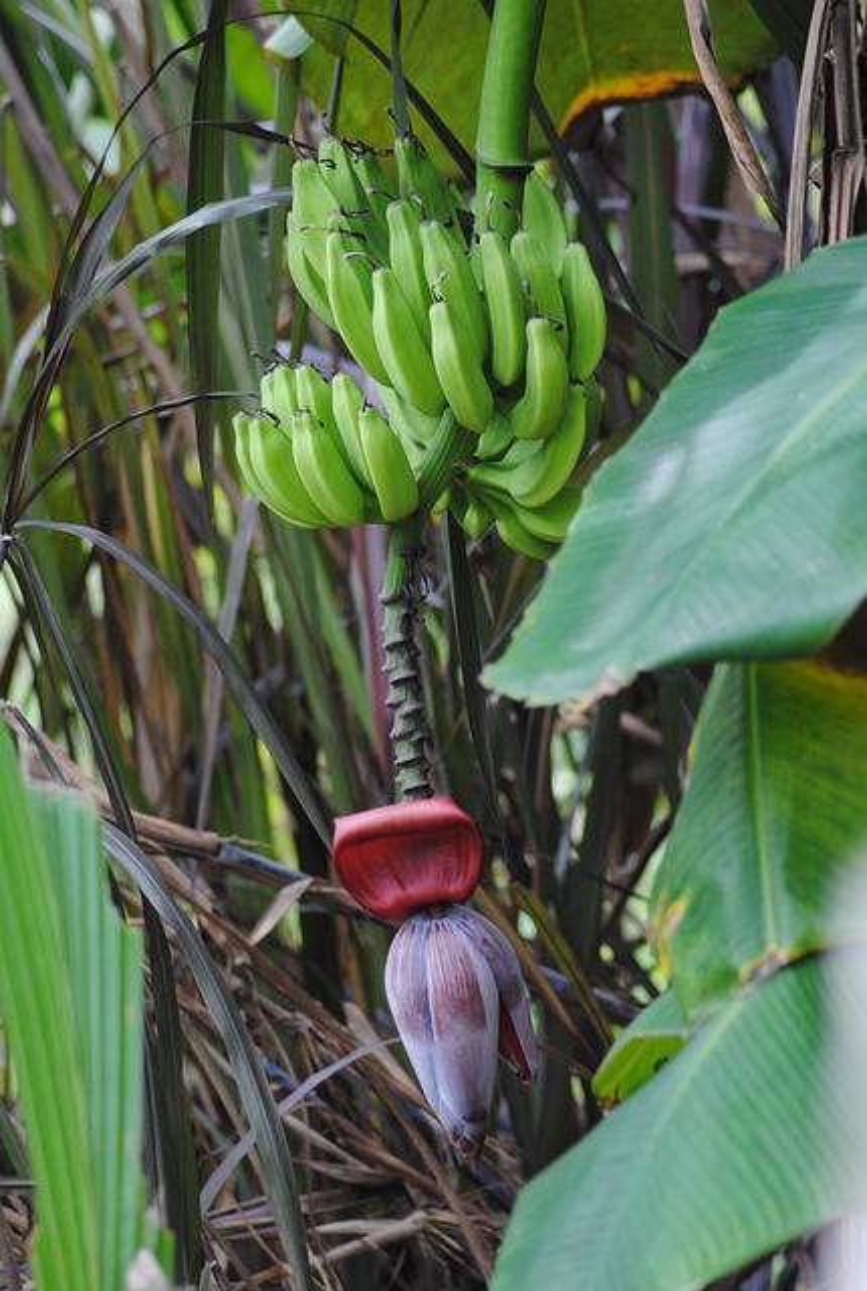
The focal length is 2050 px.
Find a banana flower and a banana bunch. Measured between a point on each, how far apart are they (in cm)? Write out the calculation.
Banana flower: pixel (440, 955), depth ≈ 153.2 cm
Banana bunch: pixel (430, 354), depth ≈ 170.6 cm
Gap across the image ≈ 47.3 cm
Depth gap = 170.6 − 153.2 = 17.4 cm
Distance = √(gap across the image² + depth gap²) = √(47.3² + 17.4²) = 50.4 cm
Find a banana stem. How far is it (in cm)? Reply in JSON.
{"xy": [408, 618], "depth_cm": 158.9}
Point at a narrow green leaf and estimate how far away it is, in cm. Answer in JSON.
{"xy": [218, 658], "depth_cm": 175.5}
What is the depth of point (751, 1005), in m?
1.263
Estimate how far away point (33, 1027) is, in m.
1.164
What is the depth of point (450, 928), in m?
1.547
